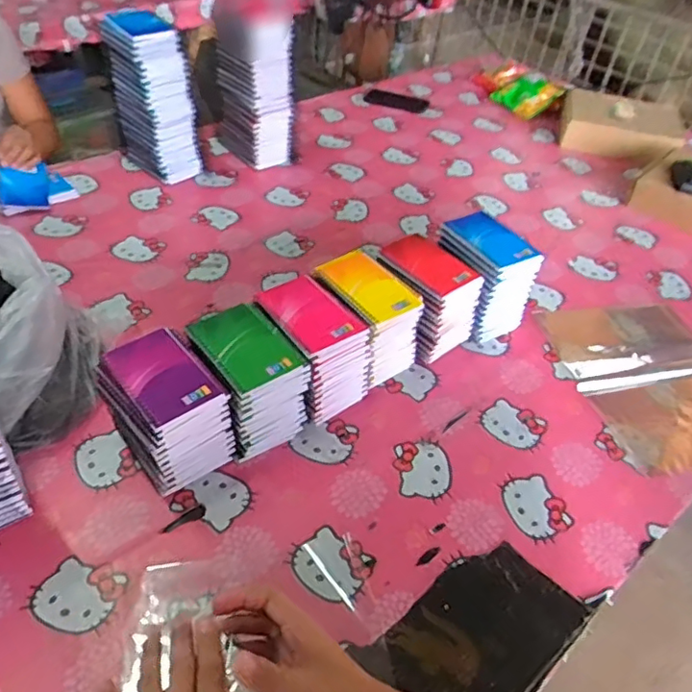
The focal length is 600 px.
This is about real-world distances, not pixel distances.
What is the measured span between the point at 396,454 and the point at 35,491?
43.2 centimetres

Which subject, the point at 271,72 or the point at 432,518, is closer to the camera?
the point at 432,518

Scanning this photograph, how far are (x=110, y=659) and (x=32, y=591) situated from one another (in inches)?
4.50

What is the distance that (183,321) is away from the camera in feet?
3.020

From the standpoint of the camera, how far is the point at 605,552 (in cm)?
70.3

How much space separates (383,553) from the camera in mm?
671

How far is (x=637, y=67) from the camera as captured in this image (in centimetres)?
178.1

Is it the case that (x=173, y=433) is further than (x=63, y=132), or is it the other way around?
(x=63, y=132)

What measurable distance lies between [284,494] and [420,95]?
1348mm

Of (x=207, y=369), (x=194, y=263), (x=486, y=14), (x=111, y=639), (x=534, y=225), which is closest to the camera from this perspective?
(x=111, y=639)

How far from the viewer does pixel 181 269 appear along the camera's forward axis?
100.8 centimetres

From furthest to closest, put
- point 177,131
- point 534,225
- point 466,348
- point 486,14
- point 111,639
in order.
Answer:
point 486,14, point 534,225, point 177,131, point 466,348, point 111,639

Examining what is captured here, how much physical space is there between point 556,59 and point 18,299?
1835mm

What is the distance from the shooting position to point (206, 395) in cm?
63.8

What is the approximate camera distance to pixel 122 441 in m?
0.743

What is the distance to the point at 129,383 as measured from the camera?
2.112 ft

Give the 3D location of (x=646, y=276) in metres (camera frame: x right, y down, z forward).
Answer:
(0.571, -0.132, 1.136)

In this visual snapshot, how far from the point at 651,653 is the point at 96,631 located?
180.8 centimetres

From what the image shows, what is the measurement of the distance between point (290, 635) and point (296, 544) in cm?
21.3

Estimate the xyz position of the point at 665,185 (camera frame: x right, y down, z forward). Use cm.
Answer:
(67.7, -34.1, 126.5)

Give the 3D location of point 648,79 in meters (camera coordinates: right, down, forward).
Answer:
(0.929, -0.820, 1.837)

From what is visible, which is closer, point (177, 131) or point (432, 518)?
point (432, 518)

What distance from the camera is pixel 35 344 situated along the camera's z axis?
2.281ft
